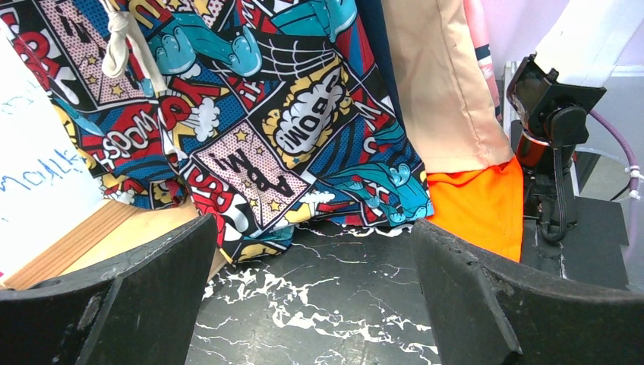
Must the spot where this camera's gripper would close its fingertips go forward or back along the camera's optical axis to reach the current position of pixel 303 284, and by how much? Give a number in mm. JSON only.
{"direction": "forward", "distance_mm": 253}

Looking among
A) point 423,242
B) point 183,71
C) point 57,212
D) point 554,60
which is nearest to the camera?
point 423,242

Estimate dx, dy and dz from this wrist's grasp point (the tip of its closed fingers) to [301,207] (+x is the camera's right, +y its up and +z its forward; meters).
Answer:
(-0.018, -0.012, 0.294)

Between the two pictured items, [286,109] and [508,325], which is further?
[286,109]

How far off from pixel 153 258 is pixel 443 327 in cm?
9.6

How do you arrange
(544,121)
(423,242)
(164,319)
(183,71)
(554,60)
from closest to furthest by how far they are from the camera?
(164,319)
(423,242)
(554,60)
(544,121)
(183,71)

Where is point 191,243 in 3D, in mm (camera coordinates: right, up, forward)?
(-46, -22, 122)

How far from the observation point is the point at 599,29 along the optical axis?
12.09 inches

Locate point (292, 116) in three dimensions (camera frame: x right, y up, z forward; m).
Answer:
(-0.030, 0.087, 0.417)

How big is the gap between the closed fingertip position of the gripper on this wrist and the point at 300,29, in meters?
0.275

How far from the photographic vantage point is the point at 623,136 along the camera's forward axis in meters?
0.462

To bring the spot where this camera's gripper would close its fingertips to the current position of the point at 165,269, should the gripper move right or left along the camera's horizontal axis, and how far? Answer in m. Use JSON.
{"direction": "left", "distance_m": 0.044}

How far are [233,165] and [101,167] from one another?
0.853 feet

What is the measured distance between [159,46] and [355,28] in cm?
23.4

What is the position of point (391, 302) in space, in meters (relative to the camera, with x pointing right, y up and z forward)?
(0.084, -0.129, 0.364)

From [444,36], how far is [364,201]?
230 millimetres

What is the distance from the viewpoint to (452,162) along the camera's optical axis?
0.455 m

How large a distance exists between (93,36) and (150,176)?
20.8cm

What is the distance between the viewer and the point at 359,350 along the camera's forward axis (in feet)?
1.100

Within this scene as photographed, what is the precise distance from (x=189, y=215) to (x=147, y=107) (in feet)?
0.570

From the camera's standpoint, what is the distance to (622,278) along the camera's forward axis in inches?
12.98

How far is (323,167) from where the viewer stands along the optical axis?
18.39 inches

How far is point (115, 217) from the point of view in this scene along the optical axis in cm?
53.1

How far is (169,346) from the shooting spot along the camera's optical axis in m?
0.105

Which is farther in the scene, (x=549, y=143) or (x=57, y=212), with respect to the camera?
(x=57, y=212)

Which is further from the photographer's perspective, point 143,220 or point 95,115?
point 143,220

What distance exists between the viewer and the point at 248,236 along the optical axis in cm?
42.3
